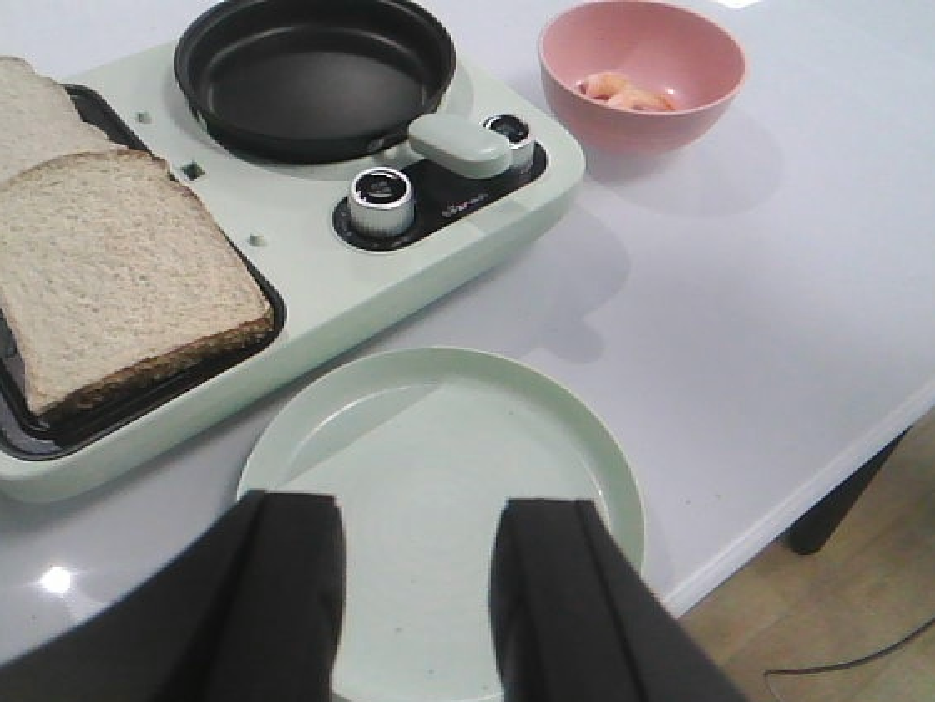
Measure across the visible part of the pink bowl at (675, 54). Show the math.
Actual size ≈ 12.9 cm
Edge pixels: (541, 76), (743, 76)
Apparent size = 743 - 541 = 202 px
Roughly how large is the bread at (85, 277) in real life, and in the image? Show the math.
Actual size ≈ 10.1 cm
Edge pixels: (3, 310), (216, 226)
Apparent size = √((216 - 3)² + (310 - 226)²) = 229 px
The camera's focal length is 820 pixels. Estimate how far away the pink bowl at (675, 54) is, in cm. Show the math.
Depth = focal length · actual size / apparent size = 820 · 12.9 / 202 = 52.4 cm
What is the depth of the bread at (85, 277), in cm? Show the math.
Depth = focal length · actual size / apparent size = 820 · 10.1 / 229 = 36.2 cm
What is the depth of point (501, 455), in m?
0.406
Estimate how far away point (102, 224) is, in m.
0.389
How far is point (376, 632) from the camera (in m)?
0.351
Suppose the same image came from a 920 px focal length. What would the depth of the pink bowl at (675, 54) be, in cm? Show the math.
Depth = focal length · actual size / apparent size = 920 · 12.9 / 202 = 58.8 cm
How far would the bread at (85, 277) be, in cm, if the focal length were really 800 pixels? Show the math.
Depth = focal length · actual size / apparent size = 800 · 10.1 / 229 = 35.3 cm
